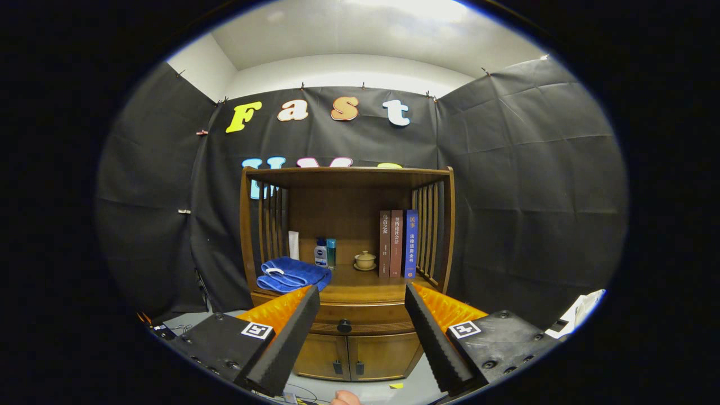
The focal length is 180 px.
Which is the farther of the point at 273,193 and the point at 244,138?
the point at 244,138

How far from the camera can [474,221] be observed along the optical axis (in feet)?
2.992

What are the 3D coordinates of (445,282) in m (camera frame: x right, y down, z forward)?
(0.209, 0.216, 0.415)

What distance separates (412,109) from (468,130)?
50.8 centimetres

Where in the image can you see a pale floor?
(416, 388)

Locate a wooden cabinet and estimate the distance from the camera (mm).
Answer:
[346,225], 758 mm

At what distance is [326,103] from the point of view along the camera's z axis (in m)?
1.147

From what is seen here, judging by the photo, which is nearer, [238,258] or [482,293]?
[482,293]

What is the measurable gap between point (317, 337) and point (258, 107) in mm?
1698

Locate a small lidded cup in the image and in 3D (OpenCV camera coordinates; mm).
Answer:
(365, 260), at (1, 215, 664)

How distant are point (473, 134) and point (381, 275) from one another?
1.070 m

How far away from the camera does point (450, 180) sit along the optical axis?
0.433 metres

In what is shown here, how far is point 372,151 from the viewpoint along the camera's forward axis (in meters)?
1.160

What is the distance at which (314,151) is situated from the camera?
1.118 metres

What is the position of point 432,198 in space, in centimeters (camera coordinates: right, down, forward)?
(21.4, -4.3, 56.2)

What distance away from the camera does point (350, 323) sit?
0.404m

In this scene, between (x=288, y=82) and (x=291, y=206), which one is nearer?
(x=291, y=206)

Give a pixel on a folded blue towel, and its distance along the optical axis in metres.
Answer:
[292, 274], 0.460 metres

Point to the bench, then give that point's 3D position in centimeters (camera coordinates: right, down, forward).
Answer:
(360, 287), at (-1.5, 27.0, 51.7)

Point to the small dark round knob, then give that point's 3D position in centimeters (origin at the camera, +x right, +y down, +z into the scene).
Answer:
(344, 326), at (-5.3, 34.3, 38.1)

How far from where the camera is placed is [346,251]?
2.488 ft

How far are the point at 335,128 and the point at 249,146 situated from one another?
25.26 inches

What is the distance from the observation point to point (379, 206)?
76.3cm
